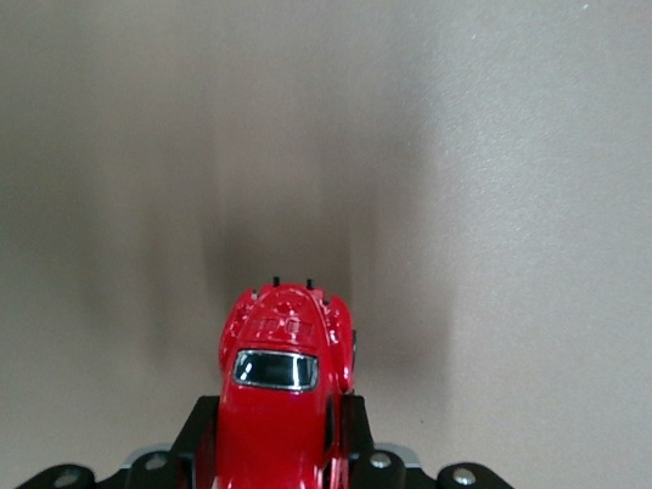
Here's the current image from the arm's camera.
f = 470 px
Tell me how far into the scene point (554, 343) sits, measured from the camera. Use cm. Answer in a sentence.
The z-distance from the camera to point (554, 343) is 17.1 centimeters.
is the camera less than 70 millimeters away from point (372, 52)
no
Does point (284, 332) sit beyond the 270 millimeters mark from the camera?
no
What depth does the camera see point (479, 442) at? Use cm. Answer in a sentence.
Relative to the camera, point (479, 442) sits at a depth of 18.5 centimeters.
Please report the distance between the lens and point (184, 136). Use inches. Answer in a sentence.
From the lens, point (184, 136) is about 6.8 inches away.
